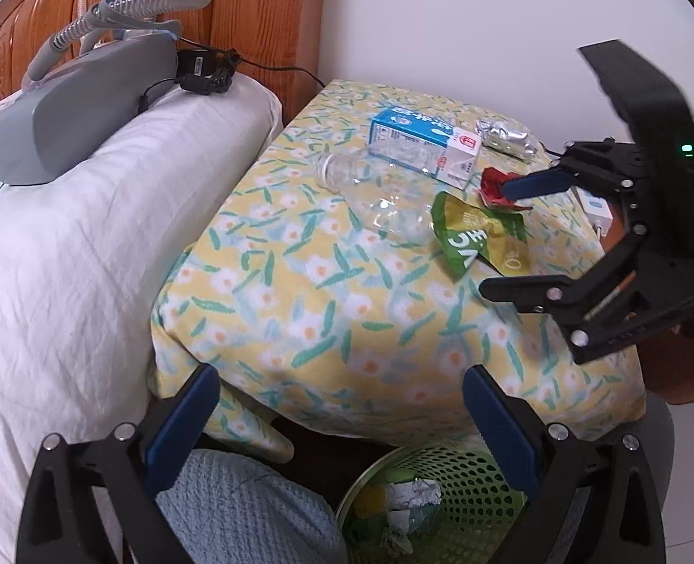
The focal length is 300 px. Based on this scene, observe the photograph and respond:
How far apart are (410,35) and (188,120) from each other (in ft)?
1.43

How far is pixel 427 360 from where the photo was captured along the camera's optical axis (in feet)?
0.53

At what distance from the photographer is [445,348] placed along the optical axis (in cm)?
16.4

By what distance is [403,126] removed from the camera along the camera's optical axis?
0.25 m

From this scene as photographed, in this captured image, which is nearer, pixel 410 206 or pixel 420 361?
pixel 420 361

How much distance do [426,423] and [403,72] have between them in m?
0.57

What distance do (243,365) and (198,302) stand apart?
46 mm

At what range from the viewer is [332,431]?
256 mm

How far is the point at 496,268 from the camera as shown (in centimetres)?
20.3

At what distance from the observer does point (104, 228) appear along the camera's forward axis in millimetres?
143

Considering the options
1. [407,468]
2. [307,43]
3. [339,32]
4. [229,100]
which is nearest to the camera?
[229,100]

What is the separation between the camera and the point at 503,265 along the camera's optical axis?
206 mm

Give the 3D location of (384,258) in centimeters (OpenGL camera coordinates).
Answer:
(2.5, 1.6, -20.1)

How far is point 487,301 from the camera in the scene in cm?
18.8

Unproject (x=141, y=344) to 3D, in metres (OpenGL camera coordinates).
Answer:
(-0.130, -0.039, -0.156)

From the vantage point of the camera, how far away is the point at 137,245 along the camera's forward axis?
160mm

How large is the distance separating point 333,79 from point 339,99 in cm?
11.4

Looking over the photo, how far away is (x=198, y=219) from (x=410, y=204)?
17.3cm

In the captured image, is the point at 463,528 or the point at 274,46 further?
the point at 463,528

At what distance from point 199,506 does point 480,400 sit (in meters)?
0.16

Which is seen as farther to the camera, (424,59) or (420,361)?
(424,59)

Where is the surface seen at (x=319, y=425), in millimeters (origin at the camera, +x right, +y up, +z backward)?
(-24, -129, -247)

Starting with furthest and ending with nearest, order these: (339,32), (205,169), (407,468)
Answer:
(407,468)
(339,32)
(205,169)
